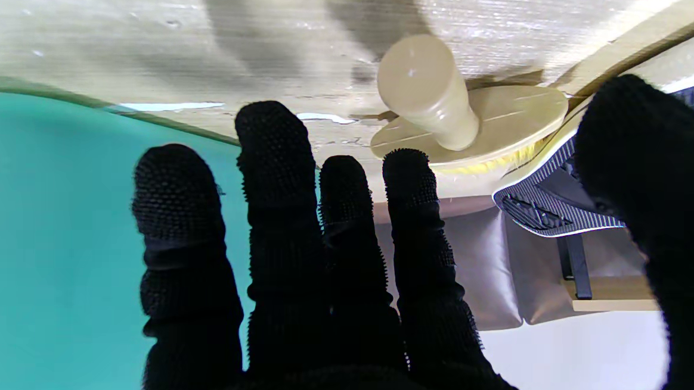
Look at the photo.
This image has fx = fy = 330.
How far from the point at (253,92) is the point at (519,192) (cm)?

Around 19.5 centimeters

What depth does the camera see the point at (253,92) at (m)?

Around 0.129 meters

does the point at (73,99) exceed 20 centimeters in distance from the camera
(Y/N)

N

